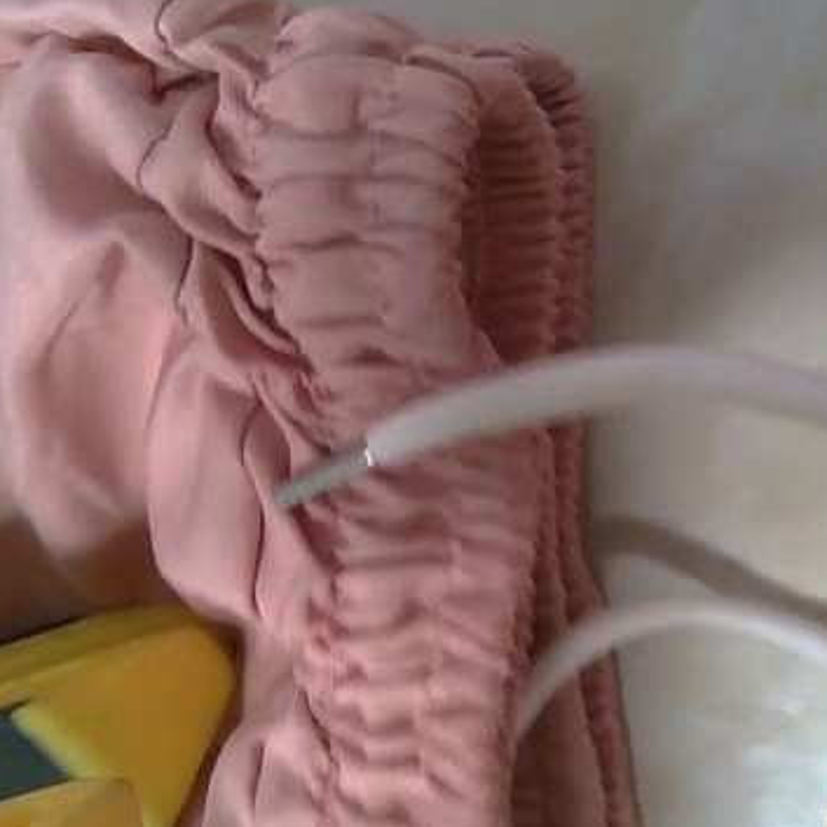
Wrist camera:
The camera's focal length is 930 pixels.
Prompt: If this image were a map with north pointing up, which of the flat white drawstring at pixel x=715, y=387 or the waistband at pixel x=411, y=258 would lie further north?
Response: the waistband

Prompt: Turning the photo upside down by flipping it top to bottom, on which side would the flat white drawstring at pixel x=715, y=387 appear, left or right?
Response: right

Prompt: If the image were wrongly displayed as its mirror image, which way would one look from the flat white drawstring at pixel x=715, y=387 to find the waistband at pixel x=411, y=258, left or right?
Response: right

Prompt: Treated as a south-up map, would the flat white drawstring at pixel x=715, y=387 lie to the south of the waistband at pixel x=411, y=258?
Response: no

